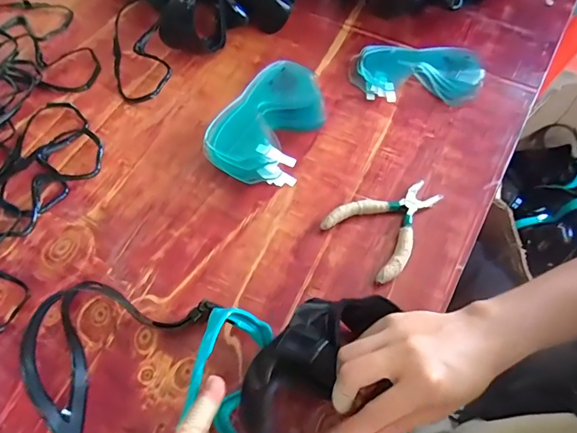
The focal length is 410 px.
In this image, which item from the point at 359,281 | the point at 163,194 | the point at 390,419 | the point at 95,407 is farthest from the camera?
the point at 163,194

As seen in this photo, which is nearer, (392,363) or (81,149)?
(392,363)

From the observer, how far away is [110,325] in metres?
0.399

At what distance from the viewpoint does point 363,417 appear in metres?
0.298

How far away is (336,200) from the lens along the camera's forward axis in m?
0.475

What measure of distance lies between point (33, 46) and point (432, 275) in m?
0.617

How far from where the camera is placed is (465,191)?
47.9 cm

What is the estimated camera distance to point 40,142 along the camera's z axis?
50.9 cm

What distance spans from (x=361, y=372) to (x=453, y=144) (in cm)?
32.6

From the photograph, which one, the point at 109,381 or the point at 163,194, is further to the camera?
the point at 163,194

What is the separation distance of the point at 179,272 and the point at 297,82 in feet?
0.850

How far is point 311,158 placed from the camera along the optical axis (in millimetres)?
504

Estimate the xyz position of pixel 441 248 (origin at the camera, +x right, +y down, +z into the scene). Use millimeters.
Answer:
(161, 34, 447)

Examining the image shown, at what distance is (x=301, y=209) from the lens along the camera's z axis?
46.8cm

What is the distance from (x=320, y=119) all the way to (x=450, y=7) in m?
0.271

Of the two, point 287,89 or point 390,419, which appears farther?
point 287,89

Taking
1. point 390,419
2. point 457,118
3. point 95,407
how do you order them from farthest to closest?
point 457,118 → point 95,407 → point 390,419

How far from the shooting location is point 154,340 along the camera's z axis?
15.49 inches

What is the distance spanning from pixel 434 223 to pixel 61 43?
1.924 ft

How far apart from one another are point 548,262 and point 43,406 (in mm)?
818

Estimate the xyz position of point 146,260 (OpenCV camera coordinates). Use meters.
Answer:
(-0.154, 0.047, 0.436)

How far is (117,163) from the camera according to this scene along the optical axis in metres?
0.494

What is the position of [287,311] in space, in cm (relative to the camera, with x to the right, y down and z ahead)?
(-0.1, 9.5, 41.5)
